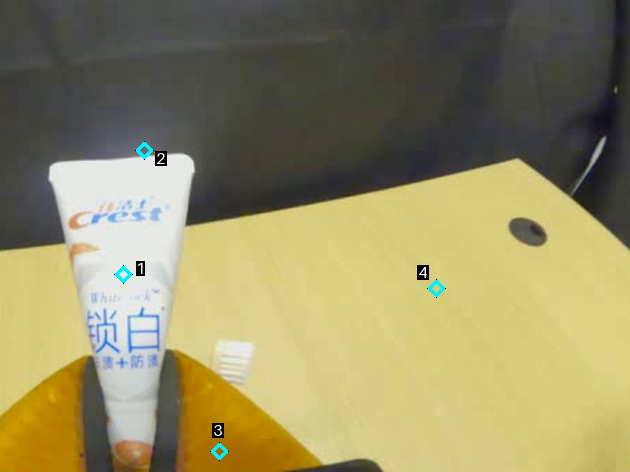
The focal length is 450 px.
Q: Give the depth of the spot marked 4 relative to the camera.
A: roughly 0.463 metres
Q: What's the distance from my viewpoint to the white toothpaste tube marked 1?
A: roughly 0.125 metres
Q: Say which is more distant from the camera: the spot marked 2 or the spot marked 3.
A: the spot marked 2
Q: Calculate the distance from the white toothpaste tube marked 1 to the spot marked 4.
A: roughly 0.393 metres
